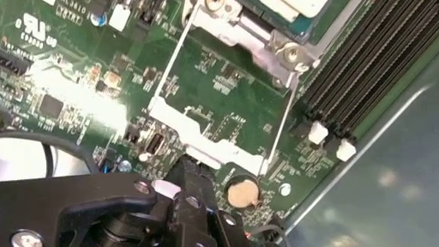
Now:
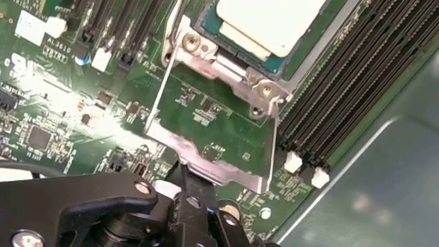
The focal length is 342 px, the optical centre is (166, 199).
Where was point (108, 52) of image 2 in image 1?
[127, 10]
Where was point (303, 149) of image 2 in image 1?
[329, 119]
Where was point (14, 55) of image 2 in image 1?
[25, 15]
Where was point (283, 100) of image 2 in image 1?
[309, 67]
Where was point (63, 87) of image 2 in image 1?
[77, 51]
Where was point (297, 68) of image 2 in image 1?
[326, 31]
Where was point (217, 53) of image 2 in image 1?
[241, 14]
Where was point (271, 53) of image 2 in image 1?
[299, 13]
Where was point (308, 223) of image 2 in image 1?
[330, 199]
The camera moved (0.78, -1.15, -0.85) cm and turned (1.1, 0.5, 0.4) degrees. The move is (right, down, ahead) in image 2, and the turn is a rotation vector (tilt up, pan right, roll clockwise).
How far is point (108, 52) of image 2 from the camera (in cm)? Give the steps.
Match in image 1: (127, 10)
Lens distortion: small
Without the rotation = (127, 10) rotated by (-1.1, -0.5, -0.4) degrees = (123, 19)
Parallax in y = 19 - 52 = -33 px
Pixels from centre = 19 - 199 = -180 px
Depth = (focal length * move down - pixels from centre * move ahead) / parallax = (342 * (-1.15) - (-180) * (-0.85)) / (-33) = (-393.3 - 153) / (-33) = -546.3 / (-33) = 16.6 cm
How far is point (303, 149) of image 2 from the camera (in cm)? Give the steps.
Match in image 1: (329, 119)
Lens distortion: small
Without the rotation = (329, 119) rotated by (-1.1, -0.5, -0.4) degrees = (324, 125)
Parallax in y = 125 - 149 = -24 px
Pixels from centre = 125 - 199 = -74 px
Depth = (focal length * move down - pixels from centre * move ahead) / parallax = (342 * (-1.15) - (-74) * (-0.85)) / (-24) = (-393.3 - 62.9) / (-24) = -456.2 / (-24) = 19.0 cm
